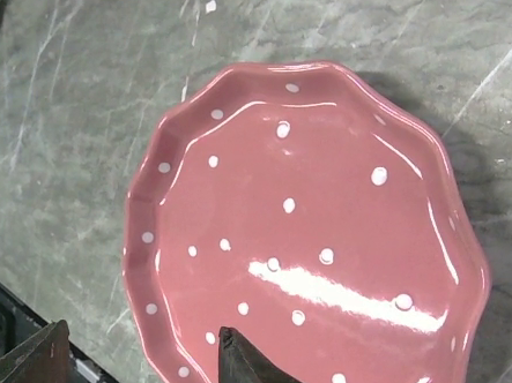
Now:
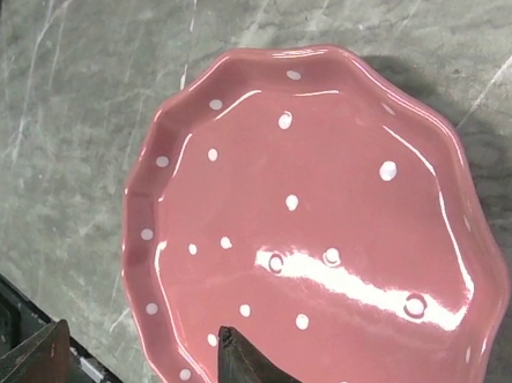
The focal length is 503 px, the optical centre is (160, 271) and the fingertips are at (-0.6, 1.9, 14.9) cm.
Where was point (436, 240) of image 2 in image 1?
[424, 240]
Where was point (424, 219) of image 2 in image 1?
[413, 221]
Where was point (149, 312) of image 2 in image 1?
[149, 311]
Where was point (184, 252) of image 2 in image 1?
[184, 253]
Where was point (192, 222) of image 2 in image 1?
[192, 225]
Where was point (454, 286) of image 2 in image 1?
[440, 282]
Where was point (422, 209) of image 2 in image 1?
[411, 211]
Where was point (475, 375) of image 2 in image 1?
[459, 365]
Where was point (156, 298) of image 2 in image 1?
[156, 298]
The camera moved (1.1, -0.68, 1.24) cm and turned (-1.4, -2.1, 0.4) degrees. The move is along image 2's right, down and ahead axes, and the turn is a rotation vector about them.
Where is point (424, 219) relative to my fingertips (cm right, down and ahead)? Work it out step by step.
Match in image 1: (413, 221)
Lens distortion: small, but the point shifts too little to triangulate reliably
Depth: about 18.0 cm
Right of the camera = (x - centre x) * depth / focal length = (424 - 160) * 18.0 / 503 = 9.4 cm
Down from the camera = (y - centre y) * depth / focal length = (219 - 271) * 18.0 / 503 = -1.9 cm
Offset = (right, down, depth) - fingertips = (9.4, -1.9, 18.0) - (-0.6, 1.9, 14.9) = (10.0, -3.8, 3.1) cm
Would closing now pinch that exact spot? no
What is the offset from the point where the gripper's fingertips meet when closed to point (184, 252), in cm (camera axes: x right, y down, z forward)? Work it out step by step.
Match in image 1: (184, 253)
Lens distortion: small
Without the rotation = (184, 253) rotated by (1.4, 2.1, -0.4) degrees = (202, 240)
Disparity in x = 202 - 184 = 18 px
Pixels from centre = 202 - 160 = 42 px
Depth = (focal length * move right - pixels from centre * move ahead) / disparity = (503 * 1.1 - 42 * 1.24) / 18 = (553.3 - 52.08) / 18 = 501.22 / 18 = 27.8 cm
Right of the camera = (x - centre x) * depth / focal length = (184 - 160) * 27.8 / 503 = 1.3 cm
Down from the camera = (y - centre y) * depth / focal length = (252 - 271) * 27.8 / 503 = -1.1 cm
Offset = (right, down, depth) - fingertips = (1.3, -1.1, 27.8) - (-0.6, 1.9, 14.9) = (1.9, -3.0, 12.9) cm
Would closing now pinch that exact spot? no
